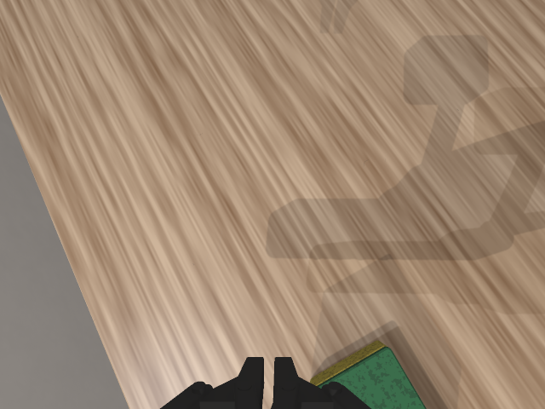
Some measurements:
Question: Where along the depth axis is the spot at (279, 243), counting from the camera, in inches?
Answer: 10.4

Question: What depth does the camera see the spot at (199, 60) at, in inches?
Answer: 12.1

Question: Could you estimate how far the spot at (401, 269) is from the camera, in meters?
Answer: 0.254

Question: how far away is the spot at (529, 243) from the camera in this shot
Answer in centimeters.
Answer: 25.1

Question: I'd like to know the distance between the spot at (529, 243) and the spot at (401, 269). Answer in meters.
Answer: 0.096

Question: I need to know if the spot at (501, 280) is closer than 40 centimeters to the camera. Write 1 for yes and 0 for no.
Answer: 1

